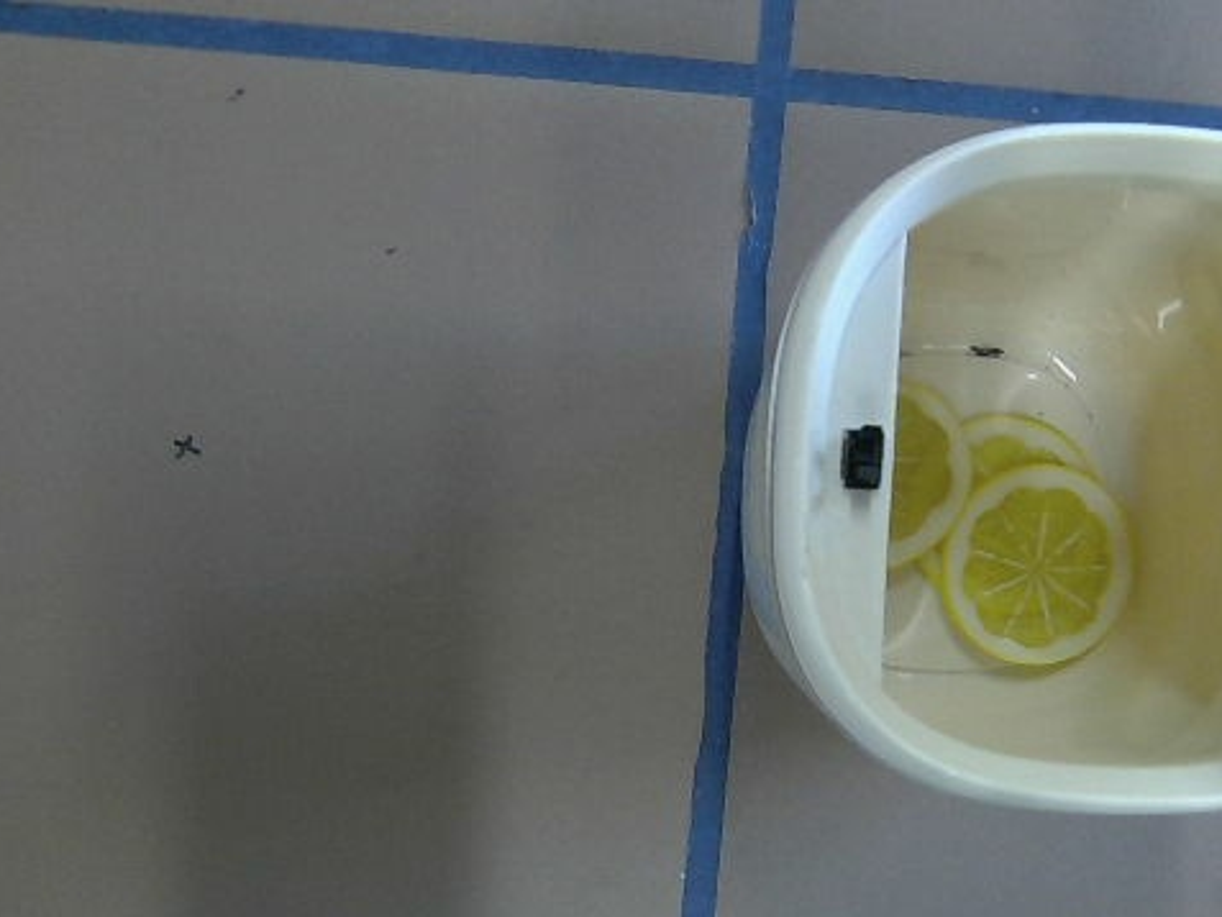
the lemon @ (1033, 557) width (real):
0.057 meters
